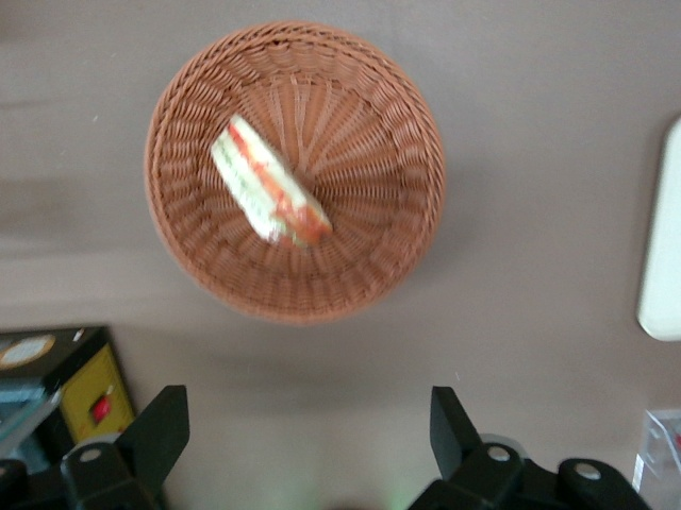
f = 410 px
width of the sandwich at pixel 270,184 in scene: 0.05 meters
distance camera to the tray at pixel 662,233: 0.46 meters
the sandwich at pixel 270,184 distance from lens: 0.35 meters
